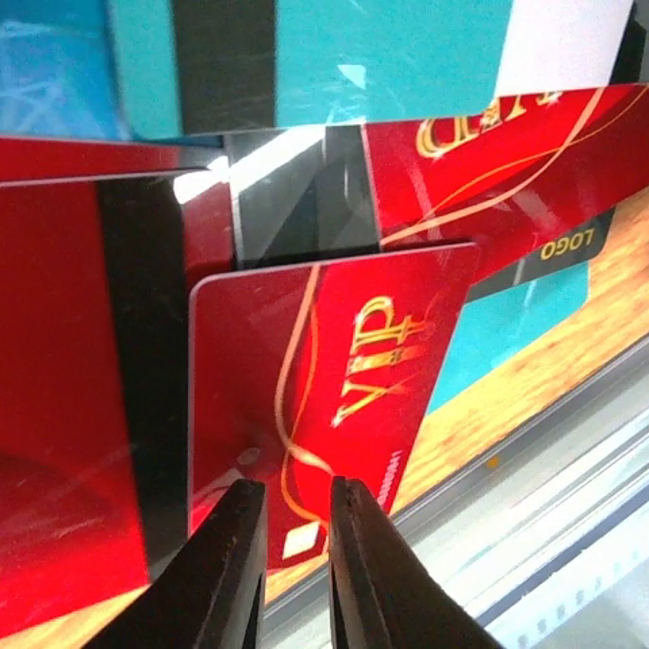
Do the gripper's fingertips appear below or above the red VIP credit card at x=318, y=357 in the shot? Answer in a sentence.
The gripper's fingertips appear below the red VIP credit card at x=318, y=357 in the shot.
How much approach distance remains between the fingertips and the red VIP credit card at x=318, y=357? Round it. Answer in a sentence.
Ignoring sideways offset, the red VIP credit card at x=318, y=357 is ahead of the fingertips along the gripper's axis by 0.01 meters.
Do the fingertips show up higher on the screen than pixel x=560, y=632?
Yes.
